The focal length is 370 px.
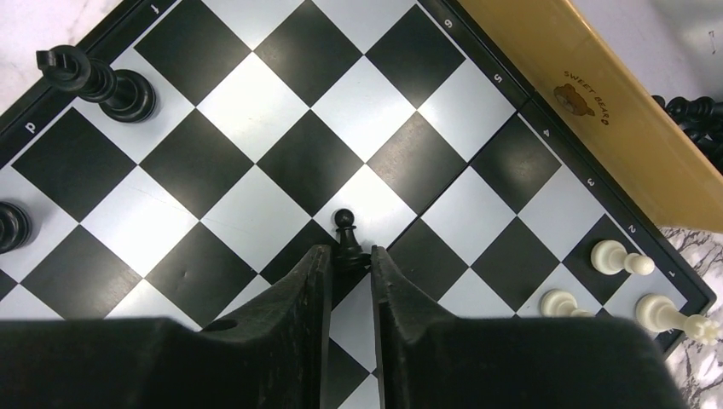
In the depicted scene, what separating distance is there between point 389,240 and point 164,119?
0.102 meters

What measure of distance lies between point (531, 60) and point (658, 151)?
0.204ft

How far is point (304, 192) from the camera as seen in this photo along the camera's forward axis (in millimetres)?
151

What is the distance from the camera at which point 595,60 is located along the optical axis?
13.5cm

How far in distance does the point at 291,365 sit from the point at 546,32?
14.5 cm

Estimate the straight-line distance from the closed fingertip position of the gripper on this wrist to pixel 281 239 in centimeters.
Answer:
2.9

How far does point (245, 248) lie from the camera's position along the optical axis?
0.490ft

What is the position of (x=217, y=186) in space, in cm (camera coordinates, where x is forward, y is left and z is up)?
(14.7, 5.8, 0.8)

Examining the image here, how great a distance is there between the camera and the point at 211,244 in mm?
148

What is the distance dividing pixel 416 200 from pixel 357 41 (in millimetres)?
70

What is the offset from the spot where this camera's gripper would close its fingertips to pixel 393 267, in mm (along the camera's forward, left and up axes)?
(-33, -15, 0)

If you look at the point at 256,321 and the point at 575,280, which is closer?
the point at 256,321

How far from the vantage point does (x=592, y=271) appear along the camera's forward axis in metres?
0.171

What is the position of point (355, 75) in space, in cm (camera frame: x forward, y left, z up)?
(15.2, 0.3, 5.4)

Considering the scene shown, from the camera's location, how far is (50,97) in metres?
0.137

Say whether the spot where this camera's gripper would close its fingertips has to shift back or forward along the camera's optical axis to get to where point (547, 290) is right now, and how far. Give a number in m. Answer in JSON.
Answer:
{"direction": "forward", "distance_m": 0.019}

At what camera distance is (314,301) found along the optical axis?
0.333ft

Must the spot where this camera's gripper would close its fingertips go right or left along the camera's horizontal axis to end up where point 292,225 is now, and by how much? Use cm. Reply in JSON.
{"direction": "left", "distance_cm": 2.4}

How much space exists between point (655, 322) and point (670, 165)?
0.074 metres

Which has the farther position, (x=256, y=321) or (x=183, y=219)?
(x=183, y=219)

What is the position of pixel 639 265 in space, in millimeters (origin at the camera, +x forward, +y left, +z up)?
(150, -113, -24)

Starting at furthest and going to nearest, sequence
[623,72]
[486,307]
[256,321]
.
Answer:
[486,307], [623,72], [256,321]

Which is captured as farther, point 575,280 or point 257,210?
point 575,280

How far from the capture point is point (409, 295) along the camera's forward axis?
0.092 metres

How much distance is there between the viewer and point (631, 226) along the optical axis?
6.81 inches

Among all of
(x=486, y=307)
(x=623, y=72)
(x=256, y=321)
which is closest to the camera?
(x=256, y=321)

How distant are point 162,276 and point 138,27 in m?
0.096
